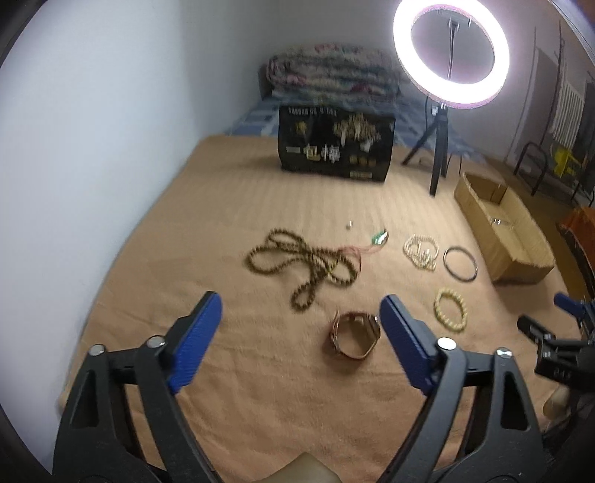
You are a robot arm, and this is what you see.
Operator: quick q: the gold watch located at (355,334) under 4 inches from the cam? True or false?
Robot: False
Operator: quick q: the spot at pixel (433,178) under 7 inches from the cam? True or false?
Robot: False
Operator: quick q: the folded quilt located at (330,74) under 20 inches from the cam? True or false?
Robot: False
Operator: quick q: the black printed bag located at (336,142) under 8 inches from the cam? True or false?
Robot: False
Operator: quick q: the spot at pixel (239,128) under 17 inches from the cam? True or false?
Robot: False
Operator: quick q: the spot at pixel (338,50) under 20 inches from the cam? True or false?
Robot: False
